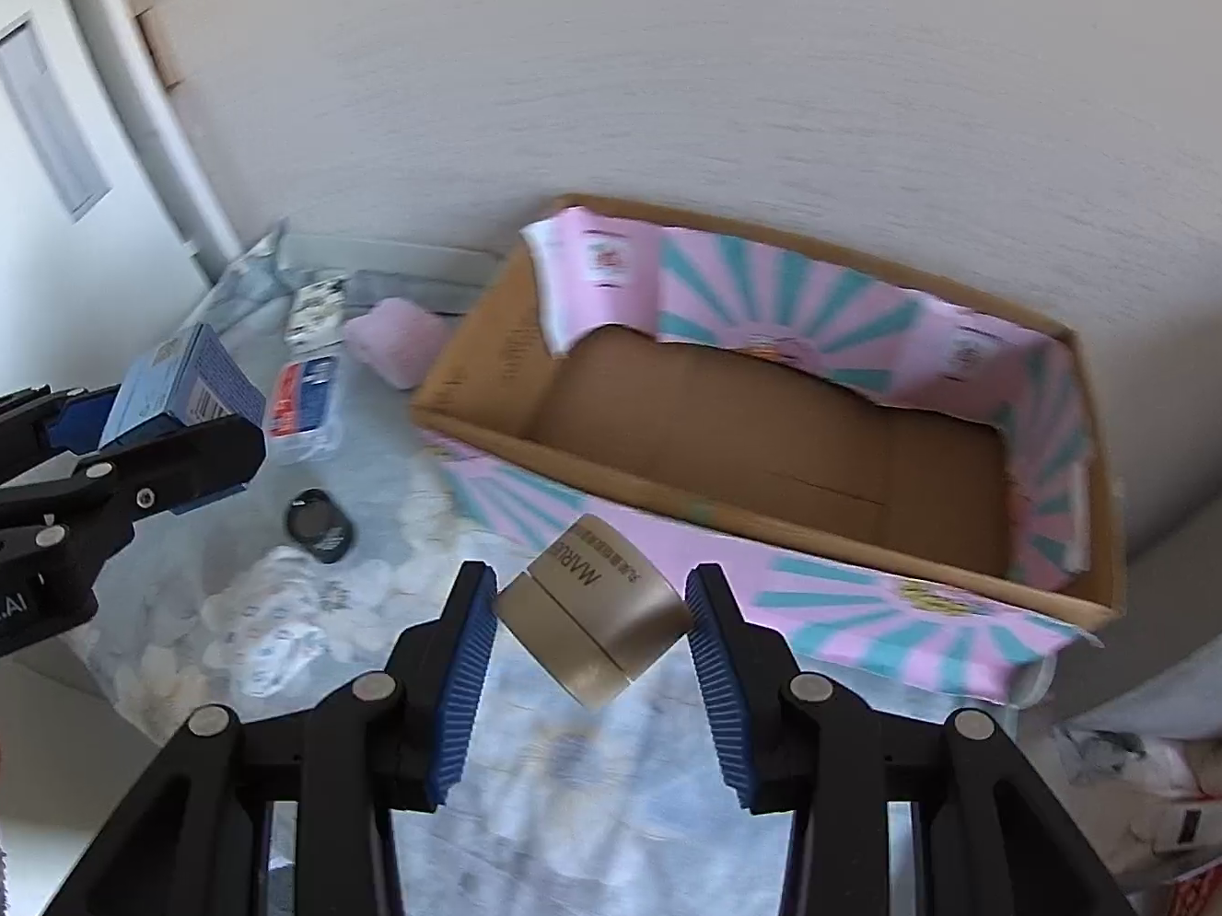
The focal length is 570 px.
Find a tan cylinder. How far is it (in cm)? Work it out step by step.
Pixel: (594, 612)
Endpoints: (541, 555), (647, 668)
Apparent size = sqrt((647 - 541)**2 + (668 - 555)**2) = 155 px
Actual size ~ 3.1 cm
Distance from the camera = focal length * actual size / apparent size = 570 * 3.1 / 155 = 11.4 cm
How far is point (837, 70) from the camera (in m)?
0.206
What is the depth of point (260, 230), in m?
0.446
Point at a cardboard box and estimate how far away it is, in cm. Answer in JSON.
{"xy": [696, 434], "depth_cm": 32.4}
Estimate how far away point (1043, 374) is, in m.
0.240
